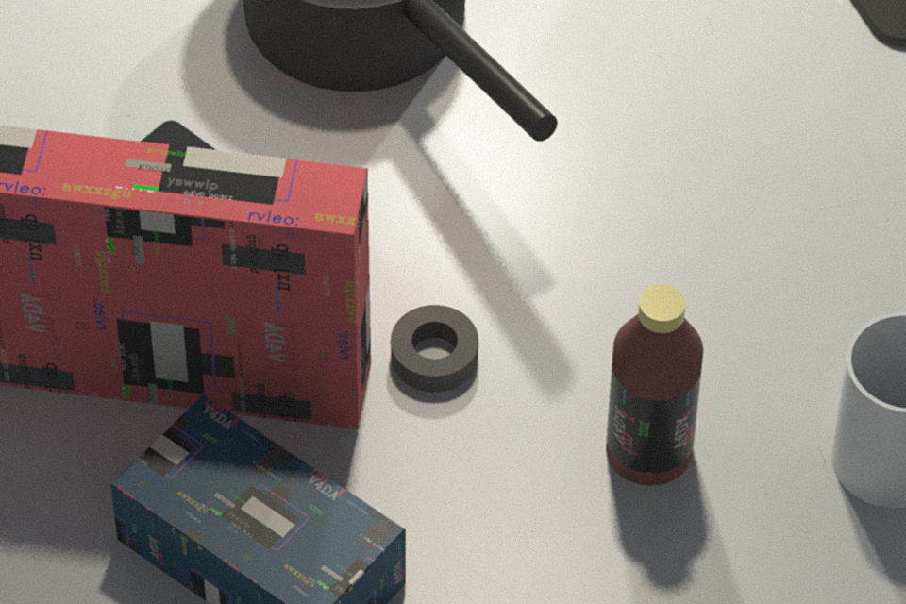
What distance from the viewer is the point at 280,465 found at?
7.903 ft

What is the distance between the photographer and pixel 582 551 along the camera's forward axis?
96.47 inches

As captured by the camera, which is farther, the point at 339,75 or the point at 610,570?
the point at 339,75

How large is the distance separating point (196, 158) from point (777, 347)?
0.449 meters

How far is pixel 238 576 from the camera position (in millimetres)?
2363

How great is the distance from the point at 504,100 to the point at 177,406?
30.8 cm

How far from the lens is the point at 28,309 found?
2450 mm

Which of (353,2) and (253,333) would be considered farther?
(353,2)

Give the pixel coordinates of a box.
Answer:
(252, 519)

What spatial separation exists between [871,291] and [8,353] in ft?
1.983

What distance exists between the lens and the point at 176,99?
2682 mm

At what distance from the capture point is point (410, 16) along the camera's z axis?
2.617m

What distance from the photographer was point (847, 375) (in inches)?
94.74

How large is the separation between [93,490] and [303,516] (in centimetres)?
17.2

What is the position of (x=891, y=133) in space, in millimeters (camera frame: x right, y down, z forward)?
(319, -122, 2668)

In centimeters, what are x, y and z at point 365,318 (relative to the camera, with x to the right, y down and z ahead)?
(-5.9, 1.1, 246.7)

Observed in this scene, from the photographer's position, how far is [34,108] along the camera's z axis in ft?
8.781

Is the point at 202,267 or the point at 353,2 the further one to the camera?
the point at 353,2
